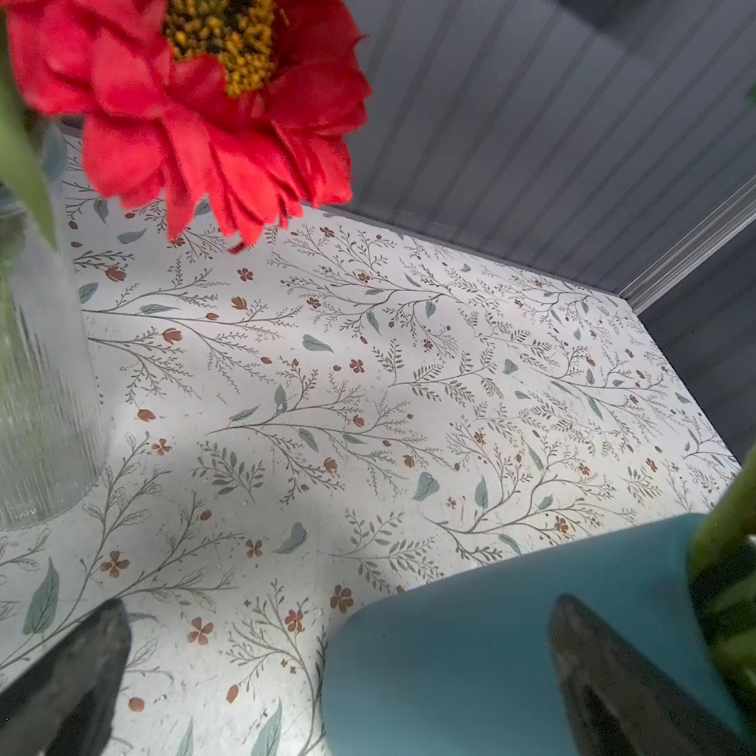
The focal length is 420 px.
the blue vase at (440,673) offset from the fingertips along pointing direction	39 millimeters
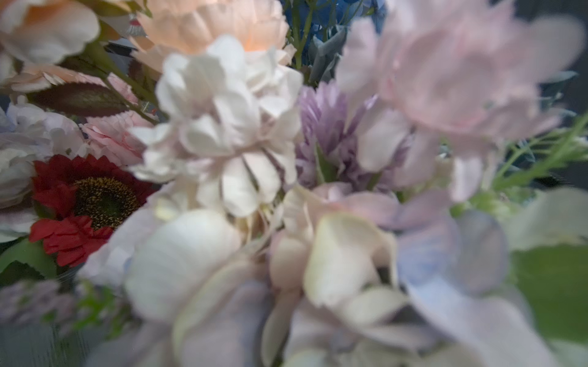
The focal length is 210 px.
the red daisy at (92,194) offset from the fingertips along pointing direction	87 millimeters
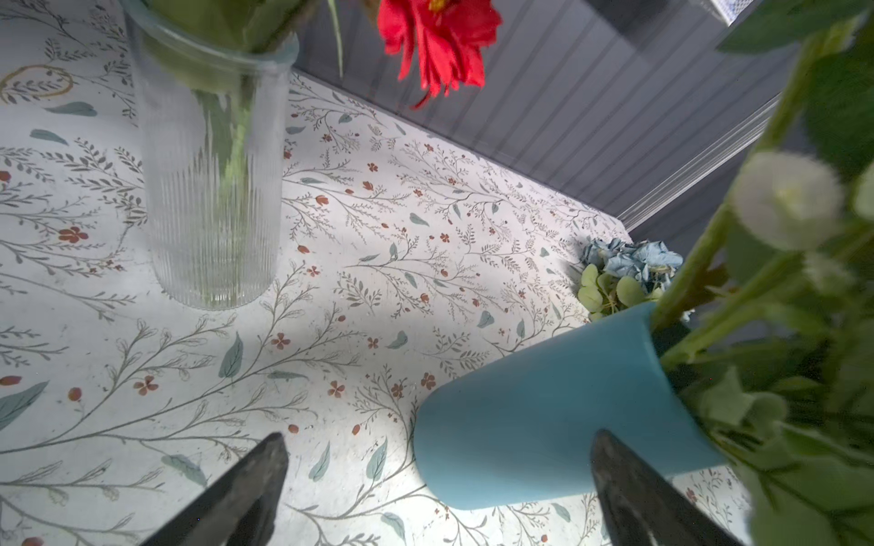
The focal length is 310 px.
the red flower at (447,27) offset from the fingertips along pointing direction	79 millimeters
